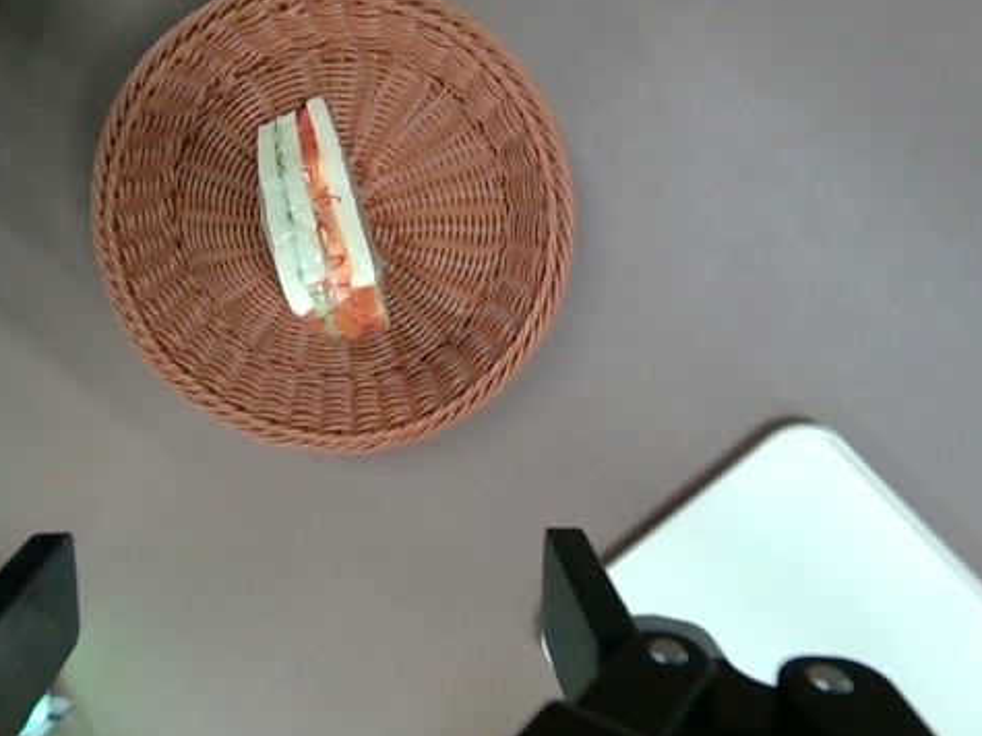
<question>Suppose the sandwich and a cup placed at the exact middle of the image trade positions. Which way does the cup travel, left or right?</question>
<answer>Left</answer>
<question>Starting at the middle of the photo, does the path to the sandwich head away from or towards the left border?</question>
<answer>Towards</answer>
